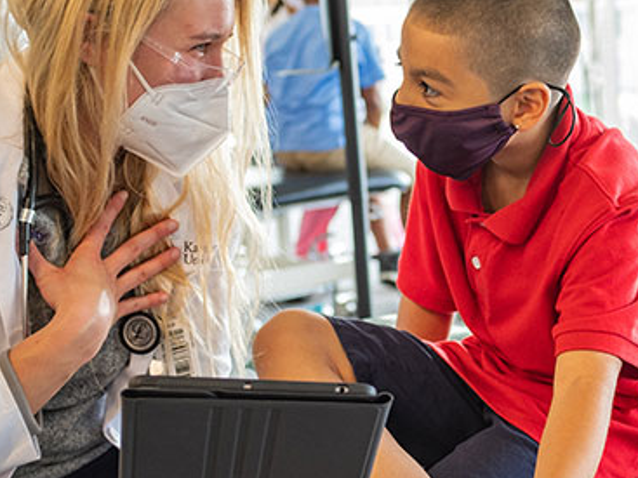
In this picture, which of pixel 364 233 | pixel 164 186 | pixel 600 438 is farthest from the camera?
pixel 364 233

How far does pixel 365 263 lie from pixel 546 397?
2315 millimetres

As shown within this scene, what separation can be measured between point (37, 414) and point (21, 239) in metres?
0.24

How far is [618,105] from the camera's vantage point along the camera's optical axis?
7.78 meters

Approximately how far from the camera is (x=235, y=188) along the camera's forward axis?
5.53 ft

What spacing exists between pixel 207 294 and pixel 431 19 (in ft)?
1.71

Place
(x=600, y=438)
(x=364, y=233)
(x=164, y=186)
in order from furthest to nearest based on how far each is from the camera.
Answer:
(x=364, y=233), (x=164, y=186), (x=600, y=438)

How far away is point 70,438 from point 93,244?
30 cm

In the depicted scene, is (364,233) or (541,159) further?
(364,233)

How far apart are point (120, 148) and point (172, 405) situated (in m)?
0.55

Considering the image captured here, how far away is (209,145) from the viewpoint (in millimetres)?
1597

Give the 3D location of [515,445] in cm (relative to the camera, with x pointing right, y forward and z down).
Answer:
(28, 158, 29)

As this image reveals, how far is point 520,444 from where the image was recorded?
158 cm

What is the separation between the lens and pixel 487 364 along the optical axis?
5.68 feet

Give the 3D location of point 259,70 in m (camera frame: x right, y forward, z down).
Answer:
(-0.09, 1.65, -0.25)

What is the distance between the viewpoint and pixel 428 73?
160 centimetres

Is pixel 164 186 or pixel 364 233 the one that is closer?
pixel 164 186

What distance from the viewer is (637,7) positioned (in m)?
7.77

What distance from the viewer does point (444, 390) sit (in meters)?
1.74

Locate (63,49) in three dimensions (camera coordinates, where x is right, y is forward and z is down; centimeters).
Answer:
(-32, 137, -24)

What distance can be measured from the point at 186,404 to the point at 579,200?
0.65 metres

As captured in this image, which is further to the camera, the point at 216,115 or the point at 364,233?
the point at 364,233

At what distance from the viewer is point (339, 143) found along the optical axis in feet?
15.5
